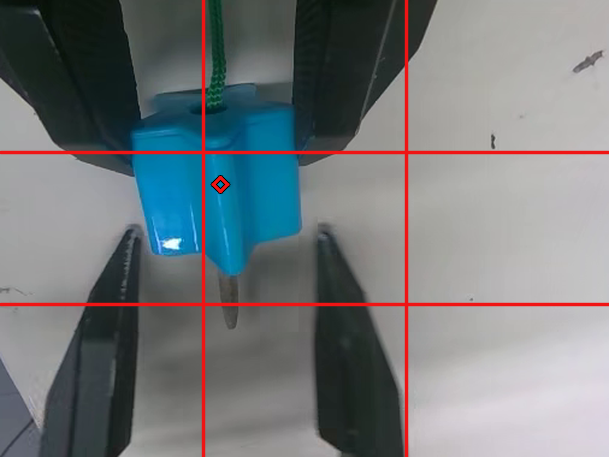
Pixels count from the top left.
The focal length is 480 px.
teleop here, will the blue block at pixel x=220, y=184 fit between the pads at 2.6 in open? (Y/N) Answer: Y
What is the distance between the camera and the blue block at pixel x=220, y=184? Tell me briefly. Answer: Close to 3.2 in.
